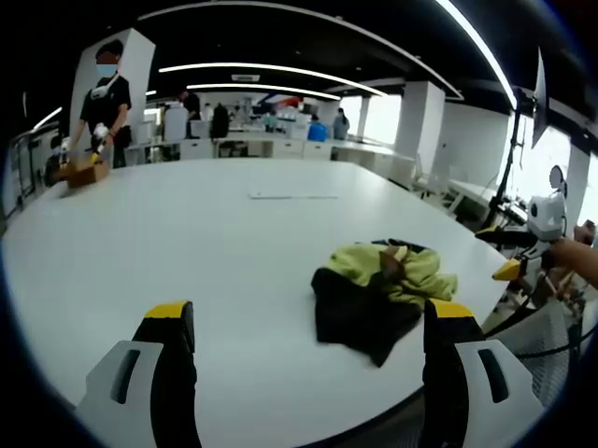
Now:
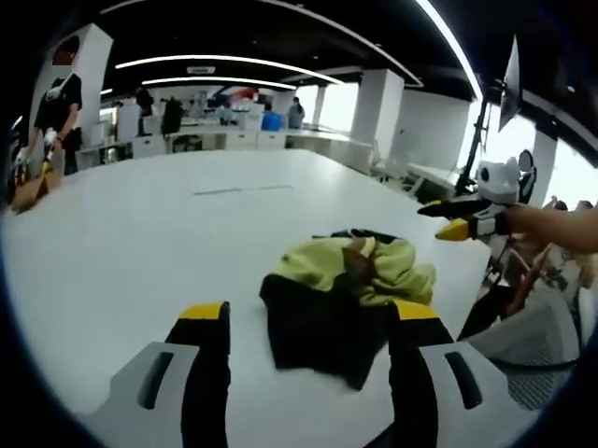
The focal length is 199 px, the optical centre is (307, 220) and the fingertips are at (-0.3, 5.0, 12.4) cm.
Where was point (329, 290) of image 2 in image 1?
[366, 285]
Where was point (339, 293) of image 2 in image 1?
[372, 288]
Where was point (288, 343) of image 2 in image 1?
[329, 324]
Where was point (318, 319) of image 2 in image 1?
[355, 306]
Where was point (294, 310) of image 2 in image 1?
[340, 298]
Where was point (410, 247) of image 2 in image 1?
[436, 257]
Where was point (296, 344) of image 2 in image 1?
[335, 326]
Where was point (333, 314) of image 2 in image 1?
[366, 305]
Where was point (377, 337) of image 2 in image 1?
[398, 327]
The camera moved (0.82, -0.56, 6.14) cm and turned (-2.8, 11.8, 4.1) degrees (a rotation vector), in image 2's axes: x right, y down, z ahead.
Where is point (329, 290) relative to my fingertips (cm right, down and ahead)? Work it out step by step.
Same point in image 1: (366, 285)
Lens distortion: too large to triangulate
Depth: about 23.3 cm
Right of the camera: about 2.7 cm
Down from the camera: about 8.7 cm
Offset = (right, down, depth) - fingertips = (2.7, 8.7, 23.3) - (-0.3, 5.0, 12.4) = (3.0, 3.7, 10.9) cm
If I closed now, would that point be between the fingertips? no
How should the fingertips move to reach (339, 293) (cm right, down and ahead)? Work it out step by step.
Same point in image 1: (372, 288)
Lens distortion: too large to triangulate
Depth: about 22.4 cm
Right of the camera: about 3.8 cm
Down from the camera: about 8.7 cm
Offset = (right, down, depth) - fingertips = (3.8, 8.7, 22.4) - (-0.3, 5.0, 12.4) = (4.1, 3.7, 10.0) cm
If I closed now, would that point be between the fingertips? no
